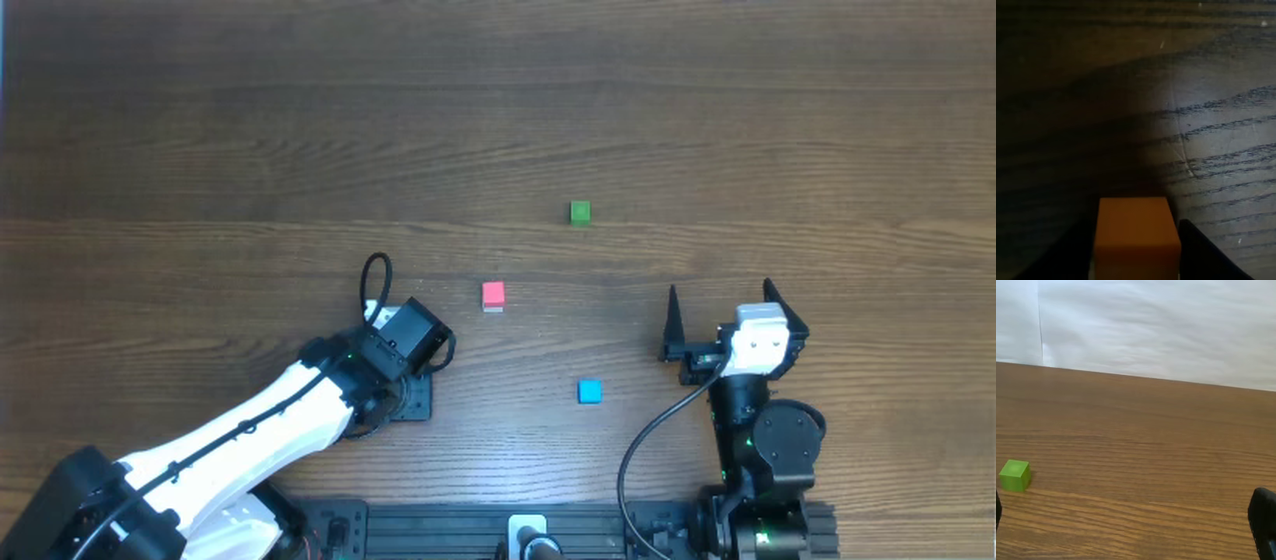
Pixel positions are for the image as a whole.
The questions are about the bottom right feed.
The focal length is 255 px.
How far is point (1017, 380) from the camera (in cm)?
55.1
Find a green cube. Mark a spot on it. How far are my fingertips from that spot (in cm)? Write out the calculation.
Where the fingertips would meet: at (1125, 498), depth ≈ 9.8 cm
Green cube: at (1015, 474), depth ≈ 29.3 cm
Forward = object depth − fingertip depth = 29.3 − 9.8 = 19.5 cm
Right of the fingertips ≈ -12.7 cm
Down from the fingertips ≈ 3.1 cm
Straight-line distance = √(forward² + right² + down²) = √(19.5² + (-12.7)² + 3.1²) = 23.5 cm
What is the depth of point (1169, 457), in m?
0.382
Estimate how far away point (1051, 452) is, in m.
0.368
